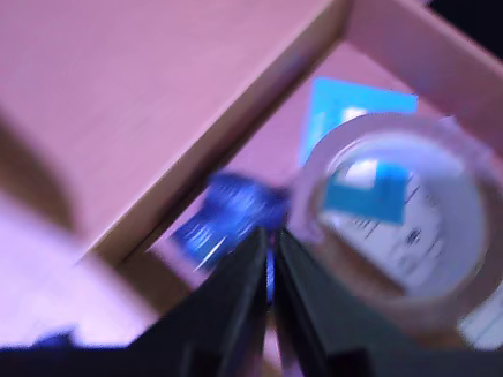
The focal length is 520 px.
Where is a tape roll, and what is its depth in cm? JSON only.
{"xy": [436, 152], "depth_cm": 27.5}
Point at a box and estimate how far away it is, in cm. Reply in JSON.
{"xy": [111, 52], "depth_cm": 26.8}
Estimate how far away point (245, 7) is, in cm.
27.8
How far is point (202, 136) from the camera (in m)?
0.261
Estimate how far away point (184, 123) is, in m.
0.255
